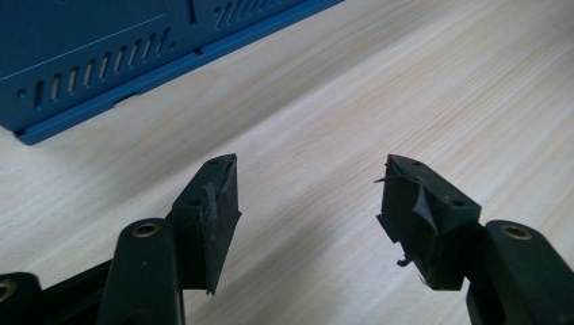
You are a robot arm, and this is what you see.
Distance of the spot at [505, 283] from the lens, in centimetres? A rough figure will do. 5 centimetres from the camera.
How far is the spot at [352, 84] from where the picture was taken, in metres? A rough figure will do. Somewhere near 0.16 metres.
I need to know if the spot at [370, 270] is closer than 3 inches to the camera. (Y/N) N.
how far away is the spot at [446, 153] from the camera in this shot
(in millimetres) I'd estimate 151 millimetres.
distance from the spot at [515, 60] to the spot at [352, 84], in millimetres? Somewhere around 116 millimetres.
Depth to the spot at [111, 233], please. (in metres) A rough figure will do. Its depth is about 0.11 metres.
